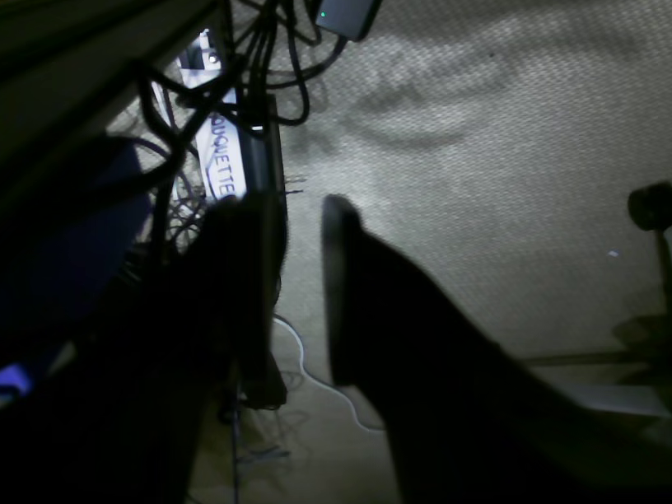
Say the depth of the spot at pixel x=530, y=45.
Estimated at 22.2 inches.
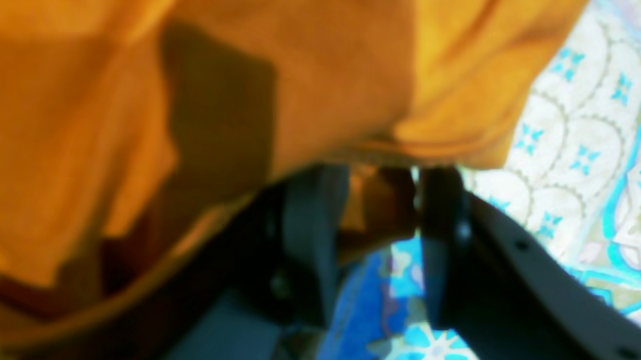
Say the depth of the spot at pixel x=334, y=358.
Estimated at 5.8 inches.
